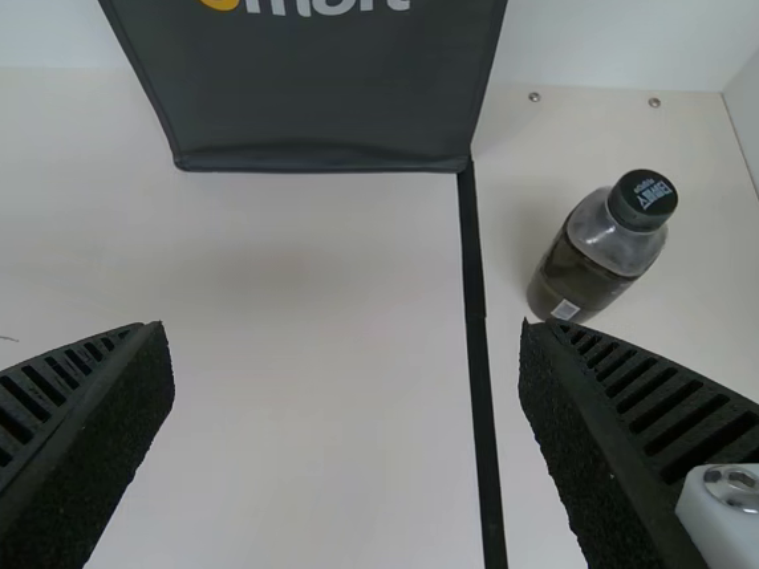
- To bring the dark cap at column 642, row 199 to the middle of the view, should the image content be dragged right or left?
- left
- To keep the bottle at column 613, row 235 in the shot while discarding one half, right or left, which half goes?
- left
- Which way, right or left, should the dark cap at column 642, row 199 be pushed, as seen from the camera, to bring it to the middle of the picture?
- left
- To slide the bottle at column 613, row 235 away from the centre of the photo, which side of it should I push, left or right?
- left
